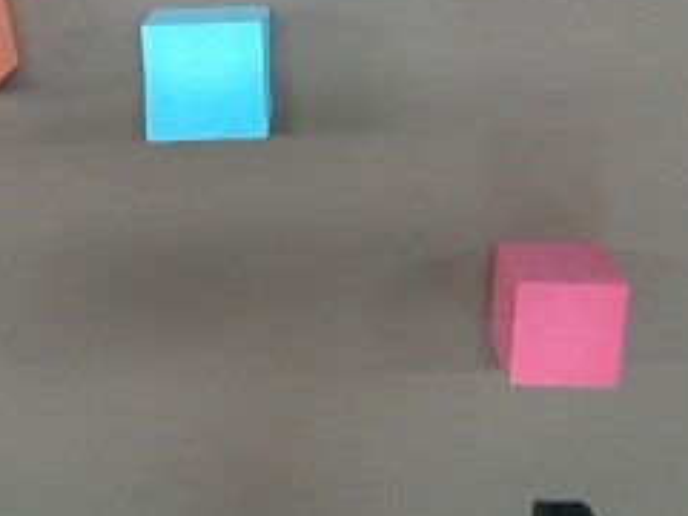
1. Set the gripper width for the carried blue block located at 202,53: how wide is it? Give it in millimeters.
61 millimetres
